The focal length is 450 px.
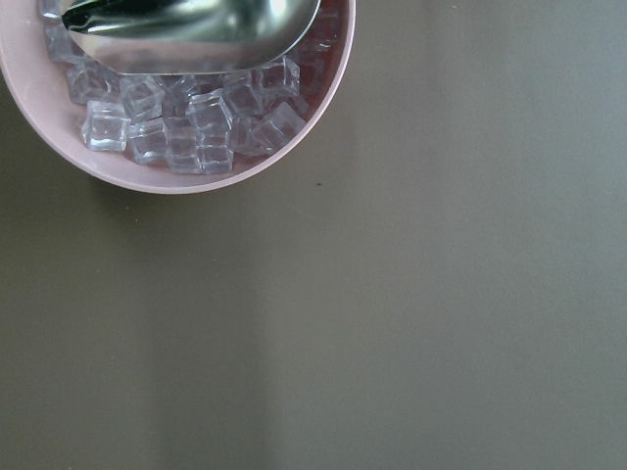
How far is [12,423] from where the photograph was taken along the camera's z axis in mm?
354

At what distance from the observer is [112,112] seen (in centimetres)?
28.2

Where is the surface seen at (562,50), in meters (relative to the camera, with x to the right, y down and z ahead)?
(0.186, -0.138, 0.339)

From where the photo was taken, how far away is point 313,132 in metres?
0.344

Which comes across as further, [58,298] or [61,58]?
[58,298]

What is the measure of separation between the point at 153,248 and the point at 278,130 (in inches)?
5.71

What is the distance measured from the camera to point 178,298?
0.350 meters

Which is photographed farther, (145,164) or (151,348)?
(151,348)

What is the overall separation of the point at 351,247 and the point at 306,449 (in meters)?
0.162

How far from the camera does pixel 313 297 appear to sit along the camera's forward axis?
348mm

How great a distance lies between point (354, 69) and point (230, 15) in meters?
0.126

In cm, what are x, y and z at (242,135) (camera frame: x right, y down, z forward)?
(-4.5, -6.2, 28.5)

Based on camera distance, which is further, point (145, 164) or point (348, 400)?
point (348, 400)

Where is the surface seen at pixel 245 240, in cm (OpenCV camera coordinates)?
(-5.3, 0.5, 34.7)

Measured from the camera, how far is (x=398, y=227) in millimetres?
345

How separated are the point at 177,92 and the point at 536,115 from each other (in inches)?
10.20

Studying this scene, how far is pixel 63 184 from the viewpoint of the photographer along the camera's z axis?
34.7 cm

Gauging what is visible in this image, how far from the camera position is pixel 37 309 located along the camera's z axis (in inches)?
13.80

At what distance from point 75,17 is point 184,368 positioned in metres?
0.250

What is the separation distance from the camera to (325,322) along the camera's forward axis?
0.349m

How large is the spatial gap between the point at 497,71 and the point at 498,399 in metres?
0.251
